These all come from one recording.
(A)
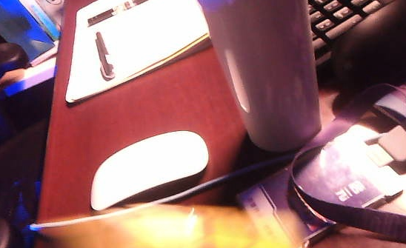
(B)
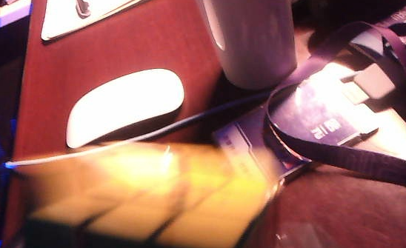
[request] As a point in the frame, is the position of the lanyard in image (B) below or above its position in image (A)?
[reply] above
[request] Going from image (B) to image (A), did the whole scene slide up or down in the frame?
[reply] down
